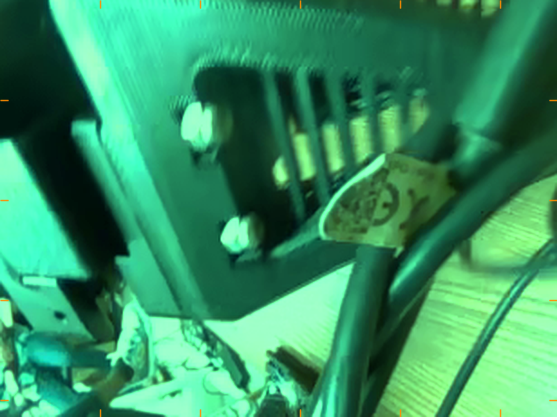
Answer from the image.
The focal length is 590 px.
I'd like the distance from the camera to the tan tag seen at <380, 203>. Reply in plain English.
In this image, the depth of the tan tag seen at <380, 203> is roughly 8.1 cm.
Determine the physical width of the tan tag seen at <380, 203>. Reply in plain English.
The estimated width of the tan tag seen at <380, 203> is 1.6 cm.
